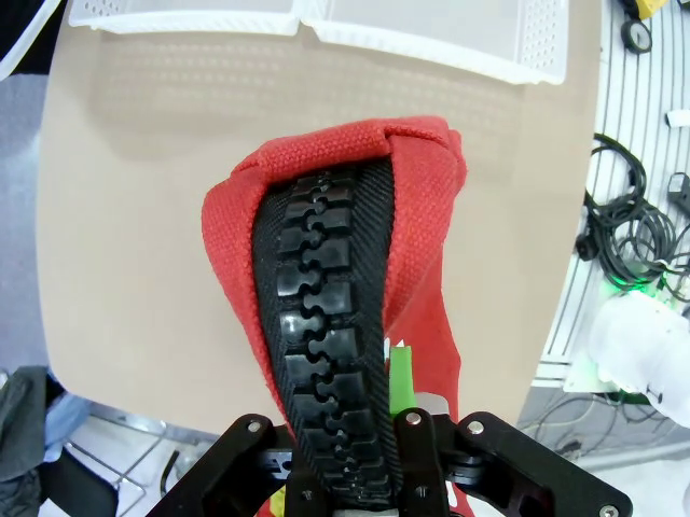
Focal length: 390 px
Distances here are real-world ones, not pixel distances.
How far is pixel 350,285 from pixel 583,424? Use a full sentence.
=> Pixel 583,424 lies at a distance from pixel 350,285 of about 76.4 inches.
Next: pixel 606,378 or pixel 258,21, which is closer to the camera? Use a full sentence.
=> Between pixel 606,378 and pixel 258,21, the lens is nearest to pixel 258,21.
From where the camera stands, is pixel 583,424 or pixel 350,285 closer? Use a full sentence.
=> Between pixel 583,424 and pixel 350,285, the lens is nearest to pixel 350,285.
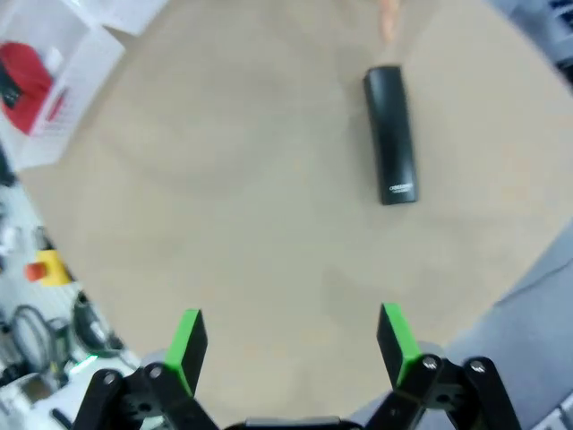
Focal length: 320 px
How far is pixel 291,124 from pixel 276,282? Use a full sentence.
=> Pixel 276,282 lies at a distance from pixel 291,124 of about 6.2 inches.
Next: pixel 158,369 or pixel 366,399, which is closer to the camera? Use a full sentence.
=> Between pixel 158,369 and pixel 366,399, the lens is nearest to pixel 158,369.
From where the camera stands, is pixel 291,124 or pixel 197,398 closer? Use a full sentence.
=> Between pixel 291,124 and pixel 197,398, the lens is nearest to pixel 291,124.
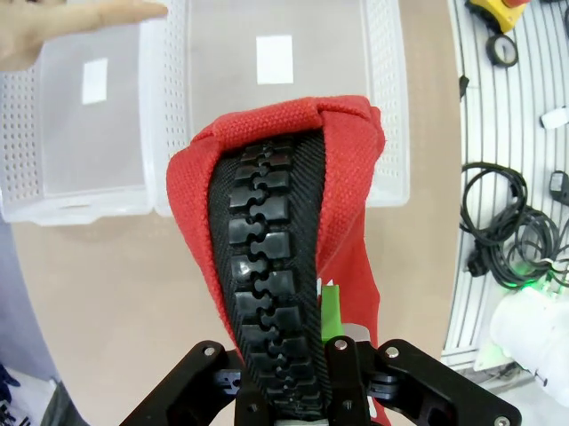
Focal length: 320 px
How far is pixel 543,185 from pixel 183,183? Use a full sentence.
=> Pixel 183,183 lies at a distance from pixel 543,185 of about 24.4 inches.
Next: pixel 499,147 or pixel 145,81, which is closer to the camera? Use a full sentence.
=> Between pixel 499,147 and pixel 145,81, the lens is nearest to pixel 145,81.
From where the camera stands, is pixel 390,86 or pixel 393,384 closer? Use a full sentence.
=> Between pixel 390,86 and pixel 393,384, the lens is nearest to pixel 393,384.
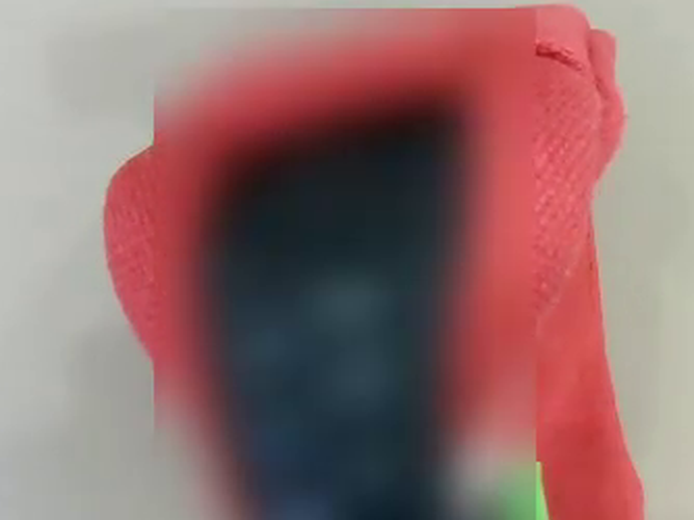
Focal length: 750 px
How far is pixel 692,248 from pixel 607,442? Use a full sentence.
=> Pixel 607,442 lies at a distance from pixel 692,248 of about 2.0 inches.
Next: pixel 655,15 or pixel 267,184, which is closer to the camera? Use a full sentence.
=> Between pixel 655,15 and pixel 267,184, the lens is nearest to pixel 267,184.
